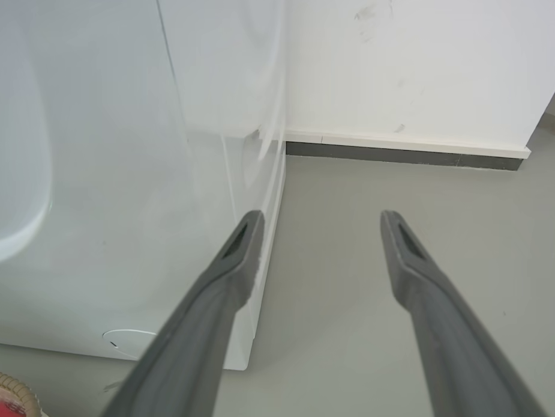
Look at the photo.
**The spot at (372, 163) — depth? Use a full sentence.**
The spot at (372, 163) has a depth from the camera of 827 millimetres.

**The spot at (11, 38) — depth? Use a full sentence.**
The spot at (11, 38) has a depth from the camera of 162 millimetres.

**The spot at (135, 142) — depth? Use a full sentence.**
The spot at (135, 142) has a depth from the camera of 176 millimetres.

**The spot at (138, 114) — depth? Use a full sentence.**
The spot at (138, 114) has a depth from the camera of 163 millimetres.

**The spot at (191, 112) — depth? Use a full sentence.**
The spot at (191, 112) has a depth from the camera of 176 millimetres.

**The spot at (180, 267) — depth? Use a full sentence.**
The spot at (180, 267) has a depth from the camera of 259 millimetres.

